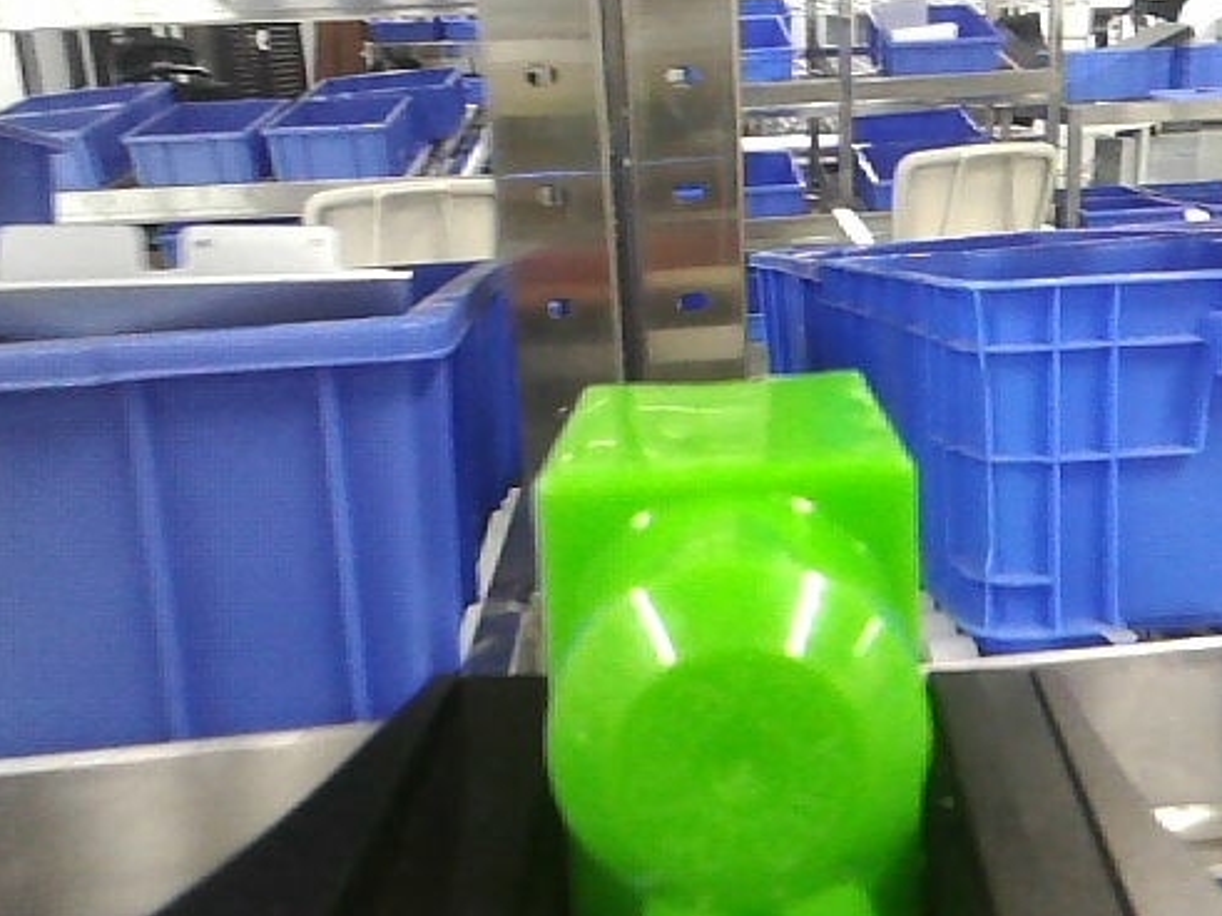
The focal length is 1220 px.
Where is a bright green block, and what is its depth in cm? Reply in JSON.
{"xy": [732, 685], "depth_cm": 8.5}
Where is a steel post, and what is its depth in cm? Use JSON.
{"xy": [606, 138], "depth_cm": 50.4}
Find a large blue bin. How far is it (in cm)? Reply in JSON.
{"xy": [1175, 421], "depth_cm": 52.7}
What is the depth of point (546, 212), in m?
0.51
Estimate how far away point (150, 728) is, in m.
0.44
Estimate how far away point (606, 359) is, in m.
0.53
